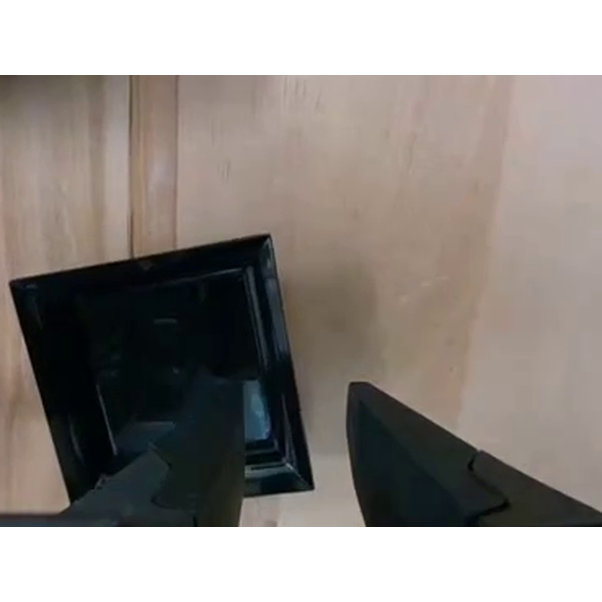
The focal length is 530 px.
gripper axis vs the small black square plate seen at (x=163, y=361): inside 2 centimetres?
No.

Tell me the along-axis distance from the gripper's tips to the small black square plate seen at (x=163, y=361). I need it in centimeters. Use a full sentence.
The approach depth from the fingertips to the small black square plate seen at (x=163, y=361) is about 2.4 centimetres.

